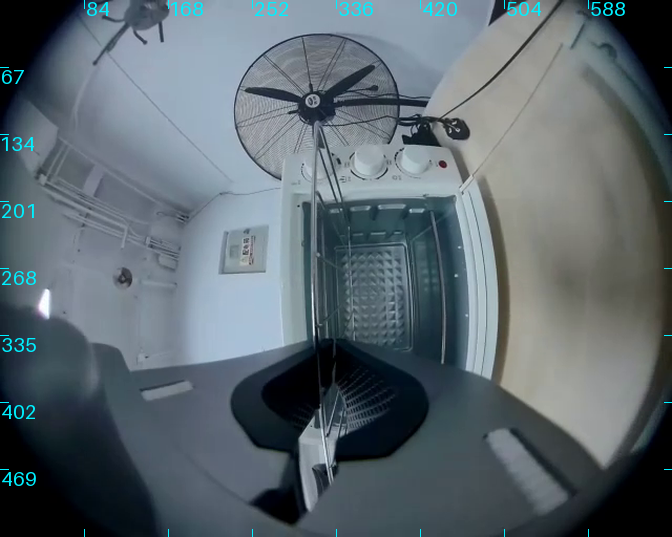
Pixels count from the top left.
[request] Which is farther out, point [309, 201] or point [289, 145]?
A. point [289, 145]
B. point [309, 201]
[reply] A
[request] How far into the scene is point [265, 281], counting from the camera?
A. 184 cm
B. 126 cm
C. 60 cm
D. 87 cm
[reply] B
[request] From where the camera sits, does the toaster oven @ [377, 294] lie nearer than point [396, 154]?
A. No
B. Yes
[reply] A
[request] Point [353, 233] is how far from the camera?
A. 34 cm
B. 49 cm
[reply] A
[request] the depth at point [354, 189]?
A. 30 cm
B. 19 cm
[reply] B
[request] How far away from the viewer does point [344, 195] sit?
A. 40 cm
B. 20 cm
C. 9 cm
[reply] B
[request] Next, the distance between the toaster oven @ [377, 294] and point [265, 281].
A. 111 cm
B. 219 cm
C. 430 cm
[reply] A
